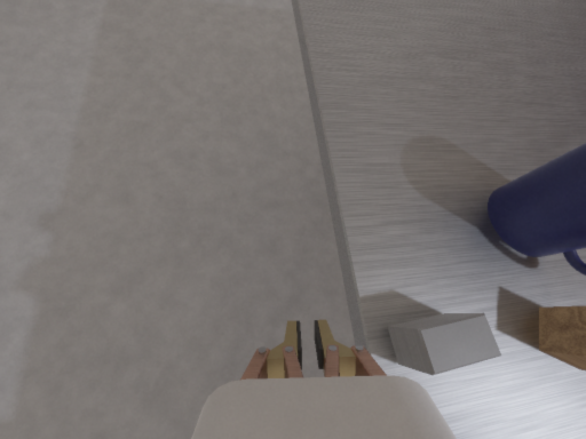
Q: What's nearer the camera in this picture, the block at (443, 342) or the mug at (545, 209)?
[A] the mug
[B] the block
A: B
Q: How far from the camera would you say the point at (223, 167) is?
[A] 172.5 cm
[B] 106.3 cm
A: B
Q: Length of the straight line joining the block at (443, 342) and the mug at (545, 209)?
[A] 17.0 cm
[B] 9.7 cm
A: A
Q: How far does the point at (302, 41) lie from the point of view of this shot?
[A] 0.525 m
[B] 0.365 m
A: B
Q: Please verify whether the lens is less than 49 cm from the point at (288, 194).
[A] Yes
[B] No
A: B
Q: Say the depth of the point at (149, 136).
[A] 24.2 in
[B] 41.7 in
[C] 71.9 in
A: B
